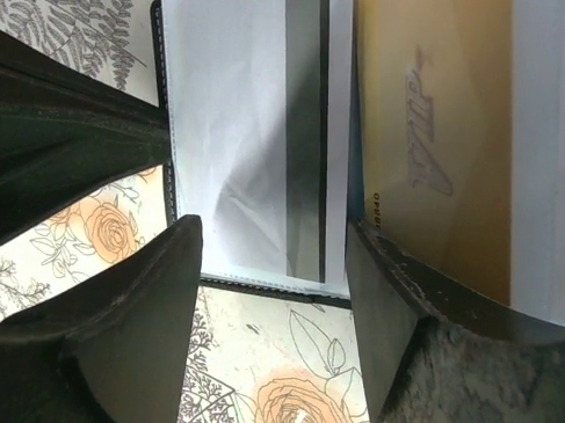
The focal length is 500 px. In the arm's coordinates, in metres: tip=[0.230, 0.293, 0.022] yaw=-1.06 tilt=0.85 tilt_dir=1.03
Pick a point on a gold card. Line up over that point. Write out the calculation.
Gold card: pixel (435, 11)
Going straight down, the gripper lands at: (279, 225)
Offset right in the image ~ 0.044 m
Offset up in the image ~ 0.059 m
Image right, in the arm's axes = (cos(yaw), sin(yaw)) = (cos(-1.06), sin(-1.06)) = (0.489, -0.872)
Image up, in the arm's axes = (-sin(yaw), cos(yaw)) = (0.872, 0.489)
Move = offset right * image right + offset up * image up = 0.044 * (0.489, -0.872) + 0.059 * (0.872, 0.489) = (0.073, -0.010) m
New position = tip + move = (0.230, 0.293) + (0.073, -0.010) = (0.303, 0.283) m
Length of the move = sqrt(0.073**2 + (-0.010)**2) = 0.074 m
Already lined up (within 0.02 m)? 0.074 >= 0.02, so no
